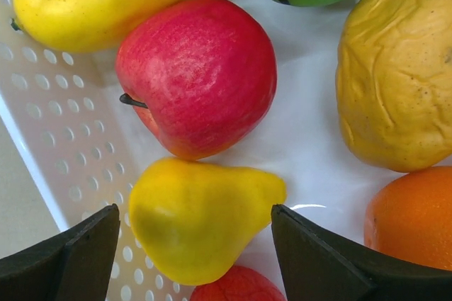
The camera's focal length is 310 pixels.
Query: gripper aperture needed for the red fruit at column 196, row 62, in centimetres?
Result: 7.2 cm
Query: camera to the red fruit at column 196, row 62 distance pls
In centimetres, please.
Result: 12.0 cm
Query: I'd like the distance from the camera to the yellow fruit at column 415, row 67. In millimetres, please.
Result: 114 mm
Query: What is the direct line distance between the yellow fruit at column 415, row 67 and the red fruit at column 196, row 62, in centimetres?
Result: 8.2 cm
